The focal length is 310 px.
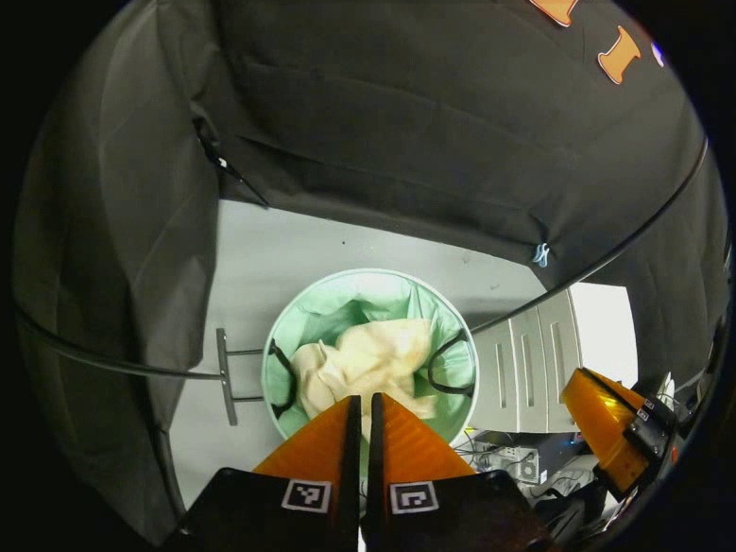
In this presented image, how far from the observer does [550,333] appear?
59.6 centimetres

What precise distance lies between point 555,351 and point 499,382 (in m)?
0.241

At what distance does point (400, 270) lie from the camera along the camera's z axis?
3.866ft

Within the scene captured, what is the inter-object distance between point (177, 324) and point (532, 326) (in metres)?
1.030

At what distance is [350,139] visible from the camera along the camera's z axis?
791 mm

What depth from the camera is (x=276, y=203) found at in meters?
1.122

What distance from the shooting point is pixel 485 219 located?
1073 mm

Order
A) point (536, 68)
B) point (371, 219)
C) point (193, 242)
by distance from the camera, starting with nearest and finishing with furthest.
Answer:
point (536, 68)
point (193, 242)
point (371, 219)

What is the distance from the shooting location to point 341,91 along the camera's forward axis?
623 millimetres

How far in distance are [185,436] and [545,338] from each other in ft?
3.565

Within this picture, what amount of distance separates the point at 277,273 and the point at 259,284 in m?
0.079

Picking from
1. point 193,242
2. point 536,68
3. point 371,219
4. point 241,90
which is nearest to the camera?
point 536,68

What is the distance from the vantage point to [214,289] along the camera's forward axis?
952mm

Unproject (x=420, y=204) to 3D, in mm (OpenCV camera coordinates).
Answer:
(193, -295, 1059)

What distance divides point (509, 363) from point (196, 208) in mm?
1111

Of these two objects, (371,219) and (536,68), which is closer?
(536,68)

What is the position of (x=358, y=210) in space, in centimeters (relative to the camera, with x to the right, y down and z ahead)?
(-3.6, -28.5, 112.9)

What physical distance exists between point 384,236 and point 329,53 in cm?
84.7

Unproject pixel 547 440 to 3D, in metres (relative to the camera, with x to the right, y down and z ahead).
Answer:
(0.501, 0.526, 0.612)

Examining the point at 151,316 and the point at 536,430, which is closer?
the point at 536,430

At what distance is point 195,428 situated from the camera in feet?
2.382

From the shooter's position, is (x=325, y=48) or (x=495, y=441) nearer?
(x=325, y=48)

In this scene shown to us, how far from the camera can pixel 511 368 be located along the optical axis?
0.713 m
